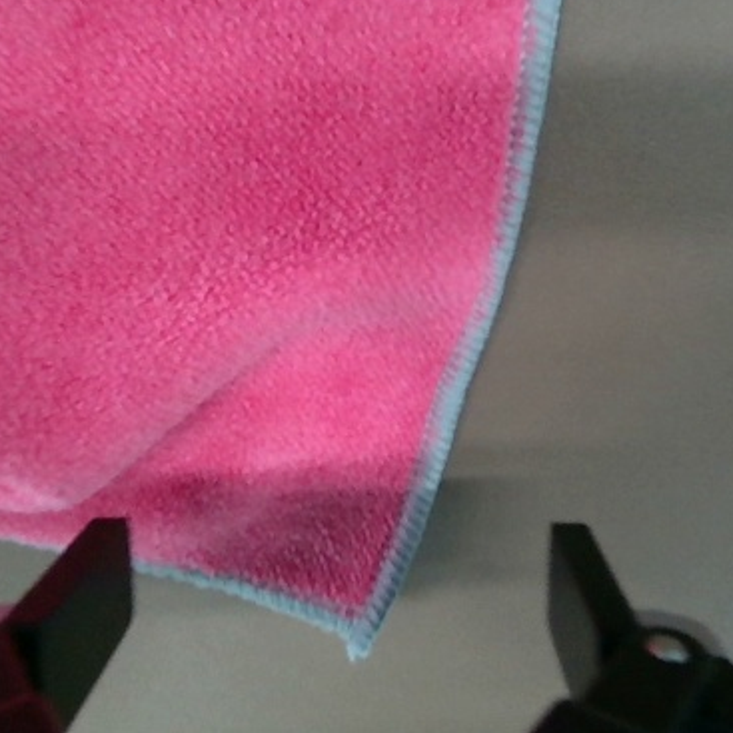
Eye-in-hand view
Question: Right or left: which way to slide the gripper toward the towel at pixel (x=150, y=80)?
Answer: Left.

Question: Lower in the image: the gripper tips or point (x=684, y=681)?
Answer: Point (x=684, y=681).

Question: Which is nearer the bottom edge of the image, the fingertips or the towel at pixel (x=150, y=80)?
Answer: The fingertips.

